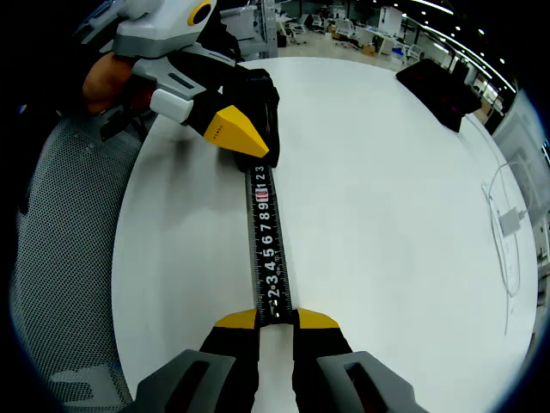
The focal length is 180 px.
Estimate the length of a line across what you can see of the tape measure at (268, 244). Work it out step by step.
Real size ≈ 2.2 cm
Opposite edges: (250, 247), (282, 243)
Apparent size = √((282 − 250)² + (247 − 243)²) = 32 px
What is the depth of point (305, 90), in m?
0.247
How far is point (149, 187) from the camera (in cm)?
18.4
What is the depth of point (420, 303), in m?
0.120
